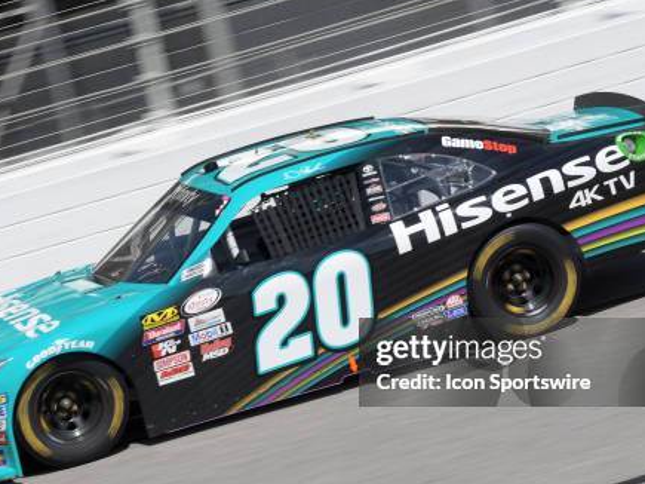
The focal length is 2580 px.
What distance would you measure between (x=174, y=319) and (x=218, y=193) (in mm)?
1117

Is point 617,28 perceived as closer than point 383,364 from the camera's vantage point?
No

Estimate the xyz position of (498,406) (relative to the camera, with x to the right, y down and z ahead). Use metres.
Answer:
(0.88, 0.82, 12.92)

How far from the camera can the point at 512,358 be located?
13986mm

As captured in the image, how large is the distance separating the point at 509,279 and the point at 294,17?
659cm

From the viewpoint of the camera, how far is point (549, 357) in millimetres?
13848

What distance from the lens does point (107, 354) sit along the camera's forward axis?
1316 cm

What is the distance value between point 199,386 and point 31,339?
92 centimetres

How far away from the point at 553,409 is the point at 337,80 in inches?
332

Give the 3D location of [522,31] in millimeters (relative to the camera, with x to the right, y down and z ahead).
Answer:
(1622, -1701, 20964)

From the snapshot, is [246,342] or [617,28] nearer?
[246,342]

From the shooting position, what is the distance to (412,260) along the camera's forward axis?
1382cm

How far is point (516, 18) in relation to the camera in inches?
844

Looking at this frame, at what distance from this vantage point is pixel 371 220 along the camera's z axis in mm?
13898

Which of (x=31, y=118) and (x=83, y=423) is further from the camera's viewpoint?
(x=31, y=118)

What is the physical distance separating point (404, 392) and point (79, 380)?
1.75 m

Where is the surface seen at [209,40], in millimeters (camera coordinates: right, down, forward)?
(-886, -1580, 20294)

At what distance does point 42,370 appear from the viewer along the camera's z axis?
1302 centimetres

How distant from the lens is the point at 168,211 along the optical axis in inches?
590

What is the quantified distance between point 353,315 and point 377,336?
22 cm

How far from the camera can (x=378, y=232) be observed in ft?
45.4
